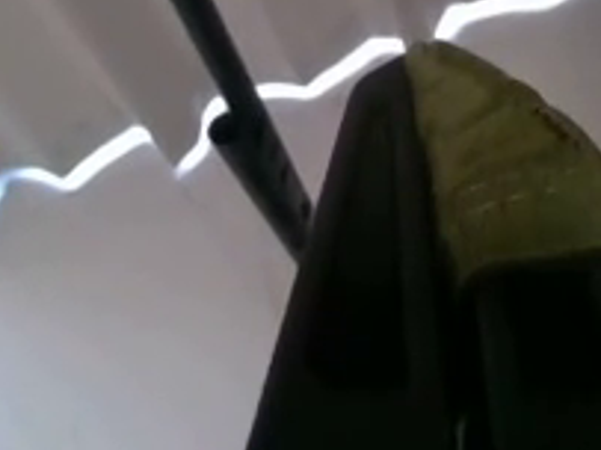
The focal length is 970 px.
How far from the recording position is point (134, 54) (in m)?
1.42

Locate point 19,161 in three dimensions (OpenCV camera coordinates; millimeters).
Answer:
(-458, -107, 1594)

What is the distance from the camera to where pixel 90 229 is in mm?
1559

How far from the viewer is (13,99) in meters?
1.47

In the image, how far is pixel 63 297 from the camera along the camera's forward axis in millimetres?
1511

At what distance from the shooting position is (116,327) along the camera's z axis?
145.6cm

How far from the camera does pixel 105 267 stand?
151.5 cm

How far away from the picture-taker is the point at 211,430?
1.33 metres

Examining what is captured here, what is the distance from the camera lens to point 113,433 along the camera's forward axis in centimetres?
137.5

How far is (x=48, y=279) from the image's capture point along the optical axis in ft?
5.03
